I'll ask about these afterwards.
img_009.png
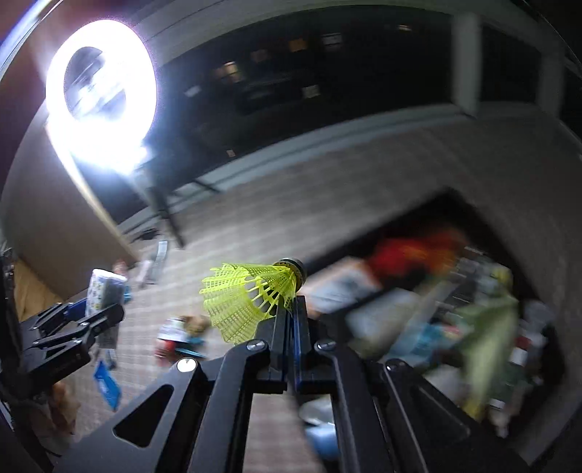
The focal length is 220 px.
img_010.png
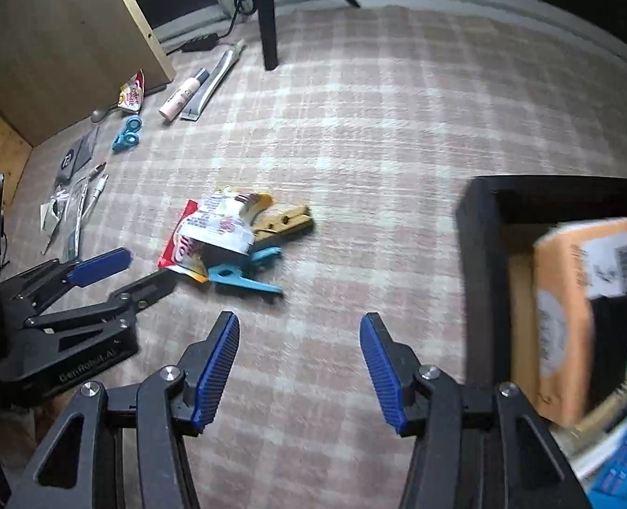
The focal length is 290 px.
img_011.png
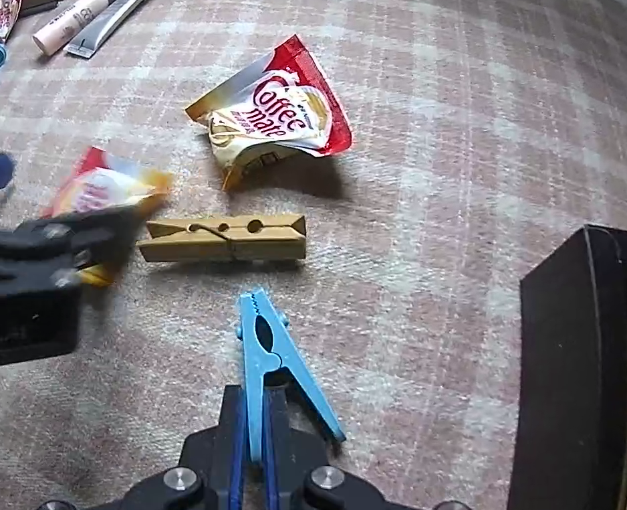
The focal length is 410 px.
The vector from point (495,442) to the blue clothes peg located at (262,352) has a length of 3.3 in.
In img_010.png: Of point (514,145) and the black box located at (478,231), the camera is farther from point (514,145).
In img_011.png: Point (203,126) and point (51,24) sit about 5.9 in from each other.
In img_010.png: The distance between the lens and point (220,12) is 11.4 in.
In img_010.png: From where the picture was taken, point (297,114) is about 8.7 in away.
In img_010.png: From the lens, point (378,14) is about 9.3 in away.
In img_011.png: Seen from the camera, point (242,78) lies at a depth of 6.4 in.
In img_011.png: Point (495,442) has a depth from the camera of 4.7 in.
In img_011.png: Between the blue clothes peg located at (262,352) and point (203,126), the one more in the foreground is the blue clothes peg located at (262,352).
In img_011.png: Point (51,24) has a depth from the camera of 7.7 in.
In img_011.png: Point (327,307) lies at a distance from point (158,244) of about 2.5 in.
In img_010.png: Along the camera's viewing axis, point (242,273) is 7.4 in out.
